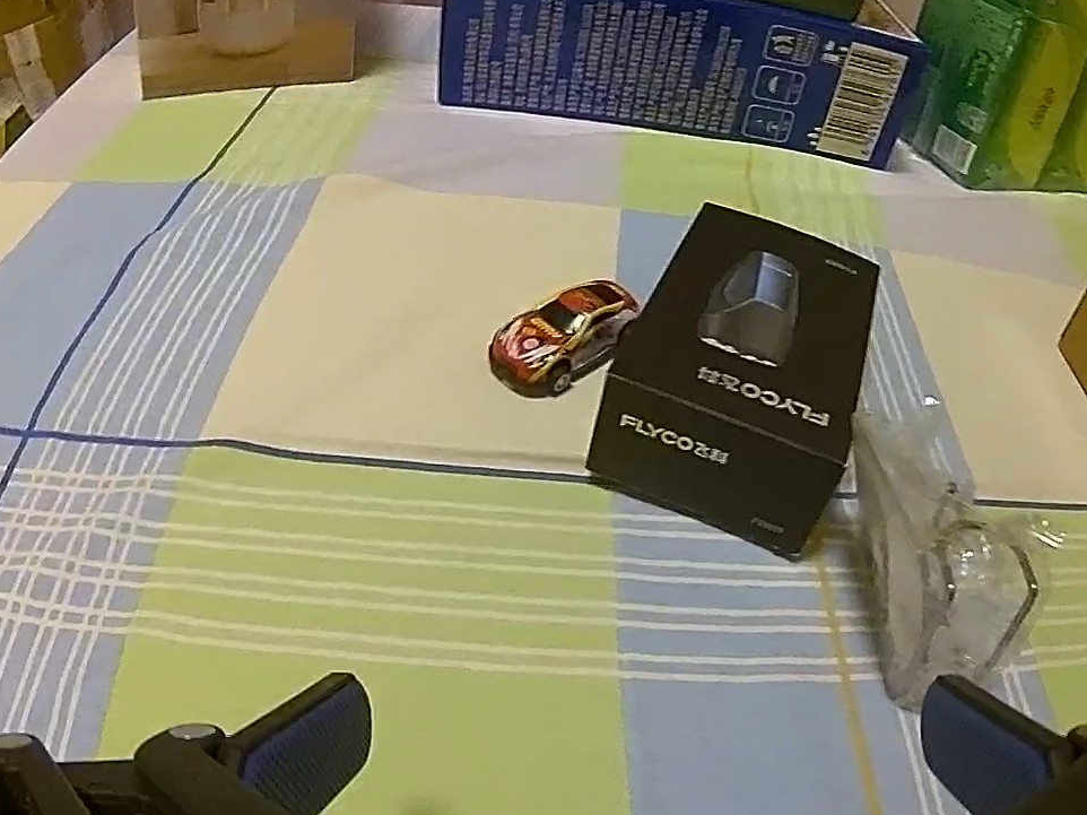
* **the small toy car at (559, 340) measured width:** 3.0 centimetres
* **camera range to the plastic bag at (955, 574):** 21.9 centimetres
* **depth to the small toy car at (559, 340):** 30.4 centimetres
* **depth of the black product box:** 25.9 centimetres
